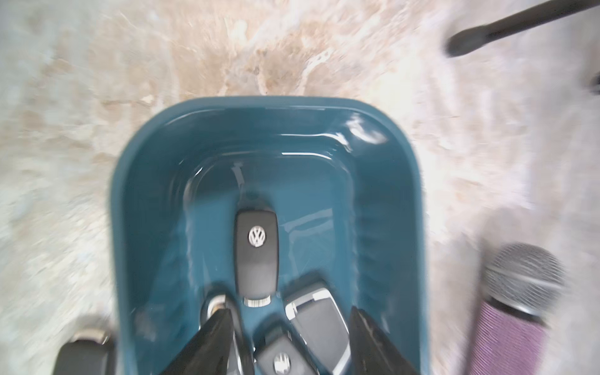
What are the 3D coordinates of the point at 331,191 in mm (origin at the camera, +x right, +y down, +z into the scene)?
(25, 4, 174)

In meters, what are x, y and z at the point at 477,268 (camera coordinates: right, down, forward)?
(0.174, 0.075, 0.211)

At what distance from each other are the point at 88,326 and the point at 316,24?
27.3 centimetres

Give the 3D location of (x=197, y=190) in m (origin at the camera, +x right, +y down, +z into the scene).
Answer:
(-0.075, 0.002, 0.152)

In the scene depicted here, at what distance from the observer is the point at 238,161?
158 mm

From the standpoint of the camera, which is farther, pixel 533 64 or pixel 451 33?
pixel 533 64

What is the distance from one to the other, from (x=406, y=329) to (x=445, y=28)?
0.780 feet

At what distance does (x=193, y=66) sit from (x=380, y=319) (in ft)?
0.751

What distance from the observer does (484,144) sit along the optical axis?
0.689 feet

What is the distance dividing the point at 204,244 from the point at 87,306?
0.090 metres

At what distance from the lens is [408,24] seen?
0.192 meters

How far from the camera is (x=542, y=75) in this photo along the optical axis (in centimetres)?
22.5

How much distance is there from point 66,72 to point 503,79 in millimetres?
359

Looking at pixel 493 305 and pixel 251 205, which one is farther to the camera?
pixel 493 305

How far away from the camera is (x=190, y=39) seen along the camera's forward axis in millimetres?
155

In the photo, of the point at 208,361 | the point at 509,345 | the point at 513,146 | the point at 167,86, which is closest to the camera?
the point at 208,361

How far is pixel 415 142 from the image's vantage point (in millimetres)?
192

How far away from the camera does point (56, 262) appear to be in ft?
0.446

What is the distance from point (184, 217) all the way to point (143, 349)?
74mm

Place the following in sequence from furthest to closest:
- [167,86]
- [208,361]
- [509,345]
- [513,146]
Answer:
[513,146] > [509,345] > [167,86] > [208,361]

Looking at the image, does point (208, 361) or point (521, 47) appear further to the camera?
point (521, 47)

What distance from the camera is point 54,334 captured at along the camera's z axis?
13.5 centimetres

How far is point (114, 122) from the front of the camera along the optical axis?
0.144 metres
